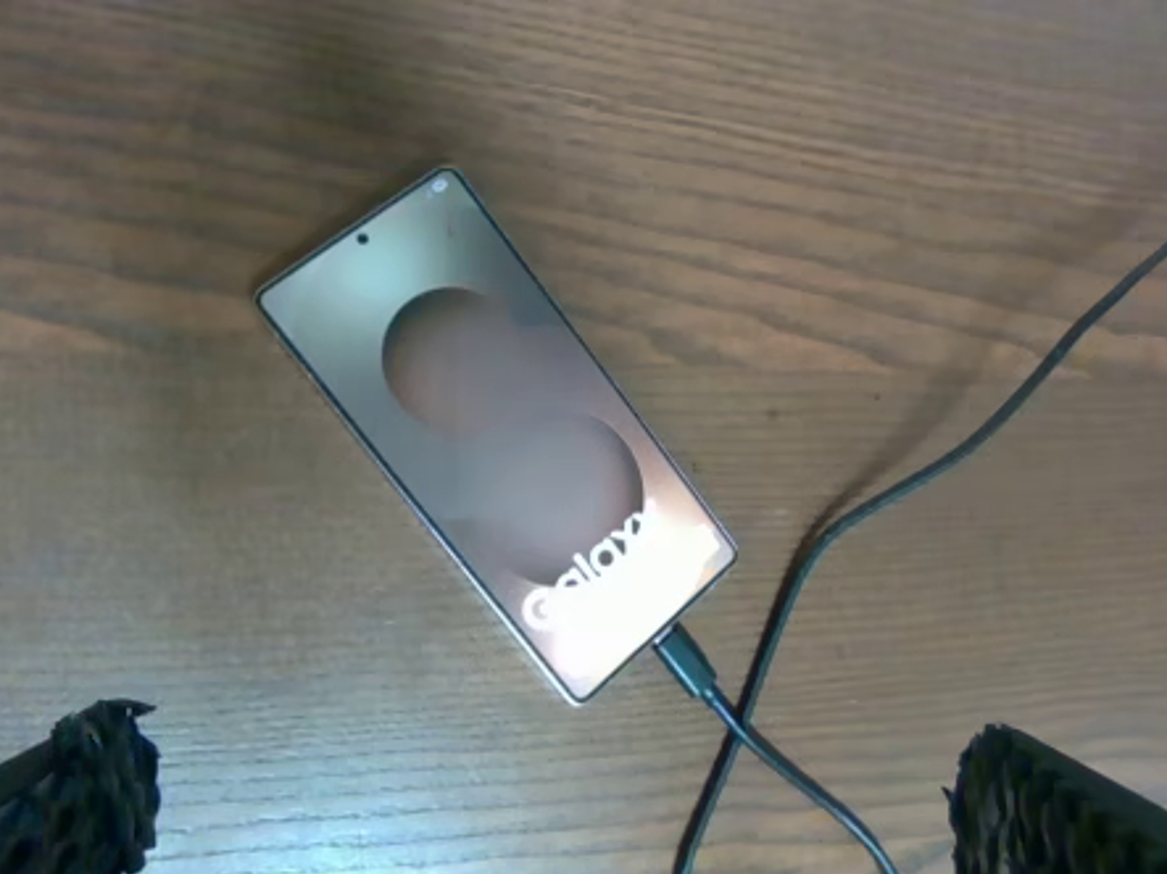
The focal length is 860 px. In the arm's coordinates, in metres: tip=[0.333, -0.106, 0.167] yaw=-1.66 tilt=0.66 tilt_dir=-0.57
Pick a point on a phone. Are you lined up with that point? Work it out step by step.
Phone: at (417, 317)
Where the gripper would land if lowered straight down: (353, 650)
Offset right in the image ≈ 0.015 m
Offset up in the image ≈ 0.103 m
Image right, in the arm's axes = (cos(yaw), sin(yaw)) = (cos(-1.66), sin(-1.66)) = (-0.089, -0.996)
Image up, in the arm's axes = (-sin(yaw), cos(yaw)) = (0.996, -0.089)
Move = offset right × image right + offset up × image up = 0.015 × (-0.089, -0.996) + 0.103 × (0.996, -0.089) = (0.101, -0.024) m
New position = tip + move = (0.333, -0.106) + (0.101, -0.024) = (0.434, -0.130) m
Distance to move = √(0.101² + (-0.024)²) = 0.104 m
Lined up (within 0.02 m)? 0.104 ≥ 0.02, so no
